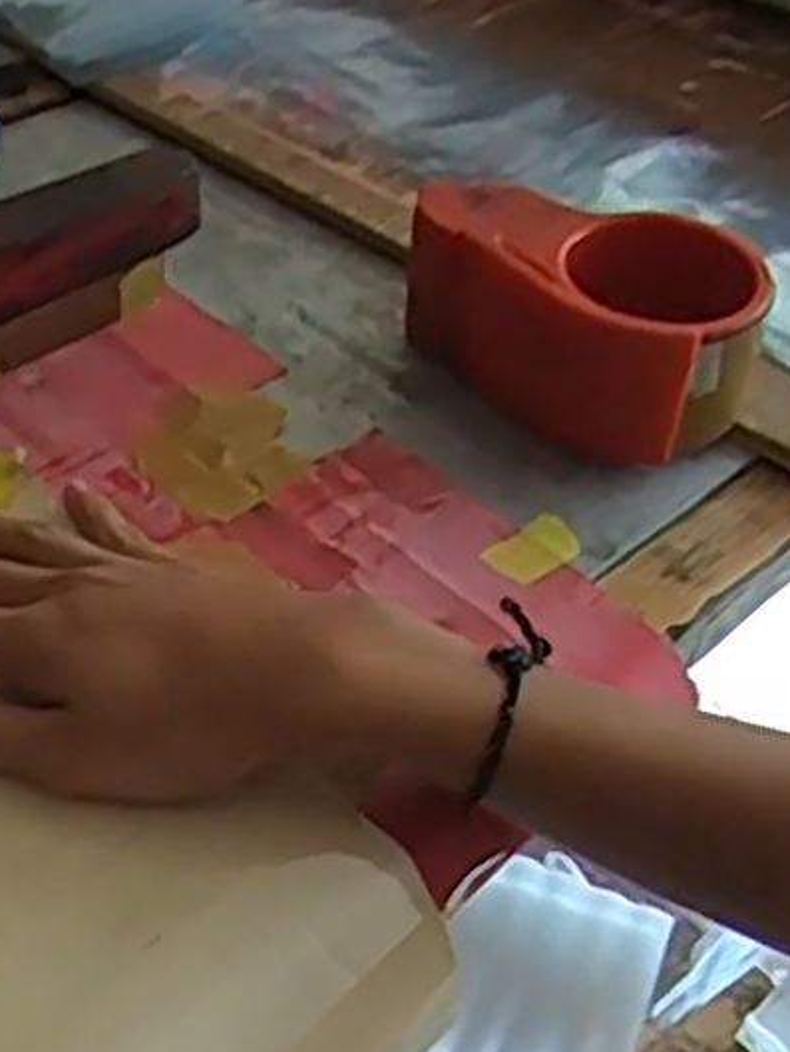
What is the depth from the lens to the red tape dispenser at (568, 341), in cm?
53.6
